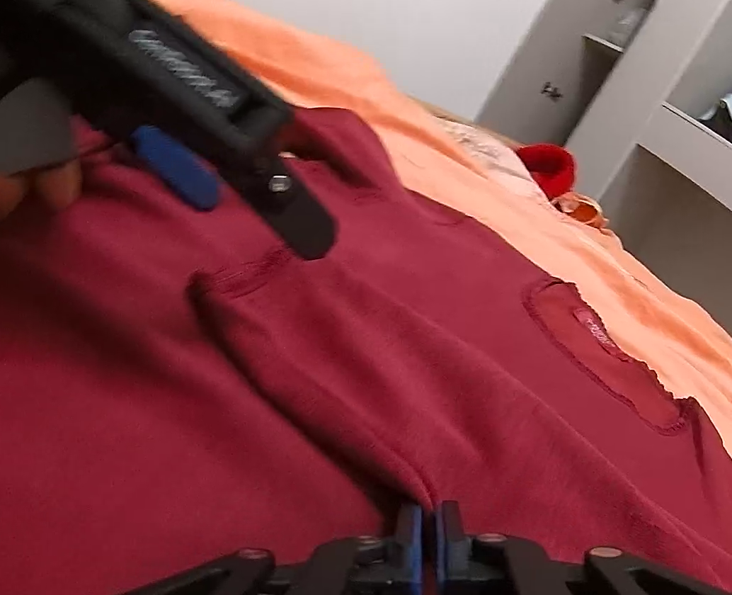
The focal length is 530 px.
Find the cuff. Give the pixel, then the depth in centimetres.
(243,275), 23.0 cm
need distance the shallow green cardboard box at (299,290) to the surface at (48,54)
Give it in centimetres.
I can't tell, because I don't see any shallow green cardboard box.
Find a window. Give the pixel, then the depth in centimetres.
I can't answer that: there isn't a window in the photo.
